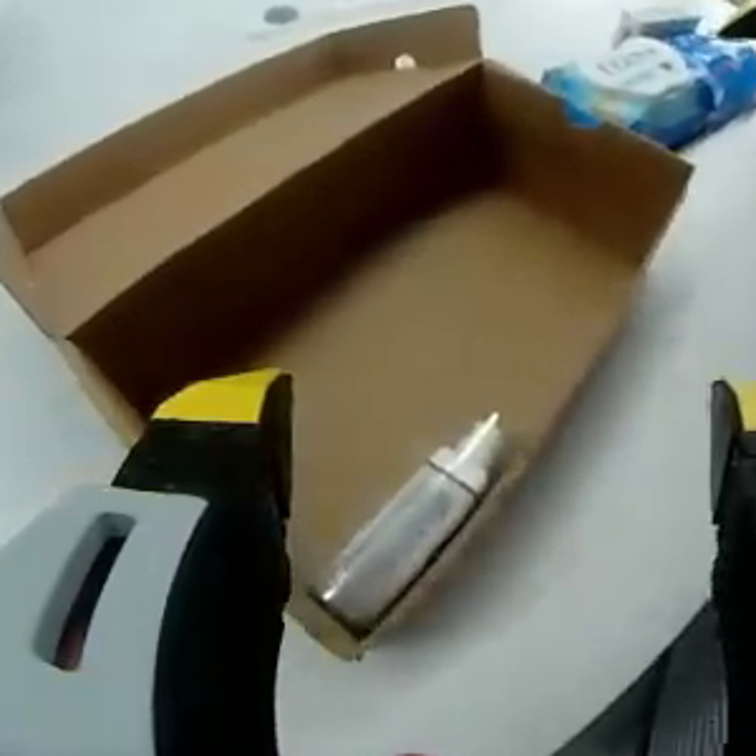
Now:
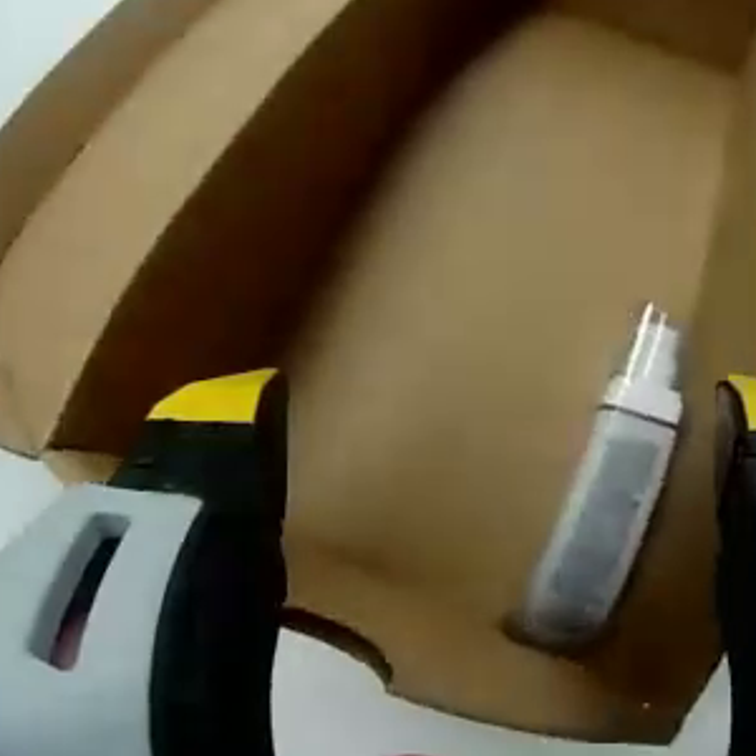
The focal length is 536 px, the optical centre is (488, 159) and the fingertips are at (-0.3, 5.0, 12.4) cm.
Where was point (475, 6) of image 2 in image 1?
[442, 172]
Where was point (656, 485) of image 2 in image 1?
[447, 526]
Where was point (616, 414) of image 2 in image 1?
[434, 471]
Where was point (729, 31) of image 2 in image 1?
[636, 227]
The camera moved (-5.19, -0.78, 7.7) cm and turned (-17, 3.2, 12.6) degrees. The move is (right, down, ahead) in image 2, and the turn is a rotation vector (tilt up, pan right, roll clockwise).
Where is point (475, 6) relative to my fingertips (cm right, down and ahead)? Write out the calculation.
In image 1: (442, 172)
Lens distortion: small
Corrected for the turn = (442, 172) rotated by (17, -3.2, -12.6) degrees = (396, 24)
Disparity in x = 396 - 475 = -79 px
Pixels from centre = 396 - 488 = -92 px
Depth = (focal length * move right - pixels from centre * move ahead) / disparity = (536 * (-5.19) - (-92) * 7.7) / (-79) = (-2781.84 - (-708.4)) / (-79) = -2073.44 / (-79) = 26.2 cm
Right of the camera ≈ -0.7 cm
Down from the camera ≈ -7.7 cm
Offset = (right, down, depth) - fingertips = (-0.7, -7.7, 26.2) - (-0.3, 5.0, 12.4) = (-0.4, -12.7, 13.8) cm
Would the fingertips close on that exact spot? no
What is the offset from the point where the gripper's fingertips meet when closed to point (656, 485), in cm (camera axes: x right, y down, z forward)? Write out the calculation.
In image 1: (447, 526)
Lens distortion: too large to triangulate
Depth by eye ≈ 13.6 cm
Right of the camera ≈ 5.1 cm
Down from the camera ≈ 10.0 cm
Offset = (right, down, depth) - fingertips = (5.1, 10.0, 13.6) - (-0.3, 5.0, 12.4) = (5.4, 5.0, 1.2) cm
Would the fingertips close on that exact spot? no
